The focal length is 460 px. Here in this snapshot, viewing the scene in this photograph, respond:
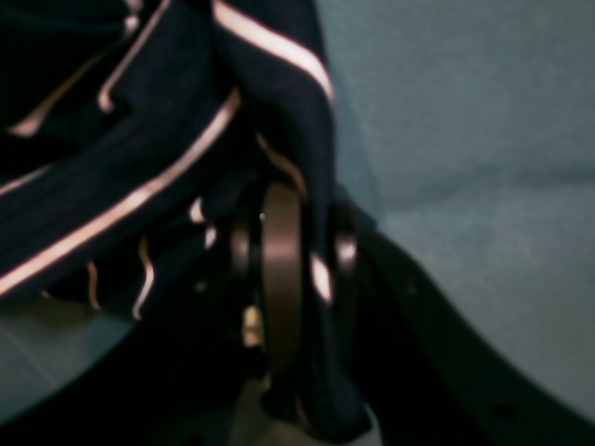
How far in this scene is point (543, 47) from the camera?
0.403 ft

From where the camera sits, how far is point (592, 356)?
12.6 cm

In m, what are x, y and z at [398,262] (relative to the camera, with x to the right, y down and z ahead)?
(0.019, 0.008, 0.086)

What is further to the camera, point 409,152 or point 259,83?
point 409,152

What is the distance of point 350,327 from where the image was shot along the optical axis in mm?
90

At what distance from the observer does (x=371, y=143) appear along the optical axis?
5.55 inches

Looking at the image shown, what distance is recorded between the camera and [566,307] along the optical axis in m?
0.127

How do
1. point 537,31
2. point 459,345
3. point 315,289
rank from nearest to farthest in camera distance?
1. point 459,345
2. point 315,289
3. point 537,31

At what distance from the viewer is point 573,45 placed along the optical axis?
0.395ft

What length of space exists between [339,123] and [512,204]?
57mm

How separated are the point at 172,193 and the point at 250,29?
0.046 metres

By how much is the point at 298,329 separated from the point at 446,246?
65 mm

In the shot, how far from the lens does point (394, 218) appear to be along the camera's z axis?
0.141 m

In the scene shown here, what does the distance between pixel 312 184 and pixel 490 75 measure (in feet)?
0.224

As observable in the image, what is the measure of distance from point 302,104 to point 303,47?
1.3 centimetres

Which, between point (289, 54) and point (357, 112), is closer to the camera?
point (289, 54)

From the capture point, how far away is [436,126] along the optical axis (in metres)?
0.134

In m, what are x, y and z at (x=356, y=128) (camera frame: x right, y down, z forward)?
(0.018, -0.029, 0.142)

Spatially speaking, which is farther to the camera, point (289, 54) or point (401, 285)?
point (289, 54)

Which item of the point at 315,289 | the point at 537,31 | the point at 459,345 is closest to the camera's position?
the point at 459,345

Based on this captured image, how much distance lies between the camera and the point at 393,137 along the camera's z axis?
0.455ft

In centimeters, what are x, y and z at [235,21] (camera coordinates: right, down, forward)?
(-1.4, -4.5, 10.3)
